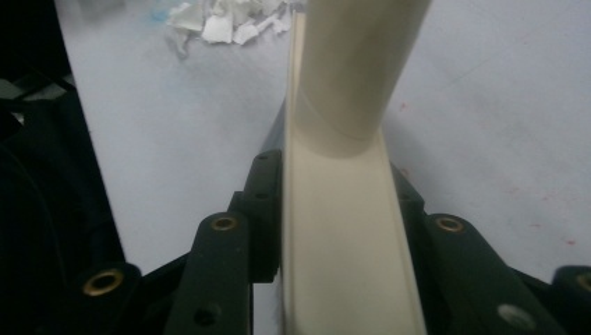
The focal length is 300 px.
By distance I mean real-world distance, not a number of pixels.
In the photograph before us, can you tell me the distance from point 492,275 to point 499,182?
0.392ft

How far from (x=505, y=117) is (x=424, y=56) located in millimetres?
63

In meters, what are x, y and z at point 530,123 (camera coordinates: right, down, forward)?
(0.130, -0.024, 0.165)

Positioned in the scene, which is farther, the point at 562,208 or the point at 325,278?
the point at 562,208

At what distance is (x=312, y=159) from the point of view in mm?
88

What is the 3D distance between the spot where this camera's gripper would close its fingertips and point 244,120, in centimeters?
10.3

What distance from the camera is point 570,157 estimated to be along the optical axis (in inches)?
6.05

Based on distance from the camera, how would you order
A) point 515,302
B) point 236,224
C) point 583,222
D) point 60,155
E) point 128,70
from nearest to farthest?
1. point 515,302
2. point 236,224
3. point 583,222
4. point 128,70
5. point 60,155

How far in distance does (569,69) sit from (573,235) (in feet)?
0.336

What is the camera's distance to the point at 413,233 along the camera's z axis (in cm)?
7.7

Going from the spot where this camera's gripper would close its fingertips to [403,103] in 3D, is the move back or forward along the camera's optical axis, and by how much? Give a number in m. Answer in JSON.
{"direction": "forward", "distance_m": 0.072}

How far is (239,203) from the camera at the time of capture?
3.32 inches

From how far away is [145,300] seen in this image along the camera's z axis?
6.2 cm

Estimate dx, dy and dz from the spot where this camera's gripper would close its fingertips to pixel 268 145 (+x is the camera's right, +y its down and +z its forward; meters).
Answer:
(-0.025, -0.020, 0.075)

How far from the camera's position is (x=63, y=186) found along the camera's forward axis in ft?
0.819

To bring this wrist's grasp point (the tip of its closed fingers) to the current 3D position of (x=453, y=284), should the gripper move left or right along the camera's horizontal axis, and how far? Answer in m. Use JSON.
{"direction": "right", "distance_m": 0.021}

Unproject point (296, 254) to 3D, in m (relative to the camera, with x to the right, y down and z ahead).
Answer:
(0.000, 0.020, 0.070)

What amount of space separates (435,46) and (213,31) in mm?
169

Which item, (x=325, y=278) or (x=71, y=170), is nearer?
(x=325, y=278)

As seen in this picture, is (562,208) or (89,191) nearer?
(562,208)

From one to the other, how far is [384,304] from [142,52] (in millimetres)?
268

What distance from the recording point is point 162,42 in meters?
0.252

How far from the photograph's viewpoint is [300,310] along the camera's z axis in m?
0.061

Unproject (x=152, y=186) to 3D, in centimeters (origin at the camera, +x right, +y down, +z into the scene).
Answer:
(-8.9, 1.2, 18.8)

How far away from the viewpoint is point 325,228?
0.074m

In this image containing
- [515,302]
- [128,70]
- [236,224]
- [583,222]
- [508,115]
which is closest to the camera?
[515,302]

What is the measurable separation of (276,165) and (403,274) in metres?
0.052
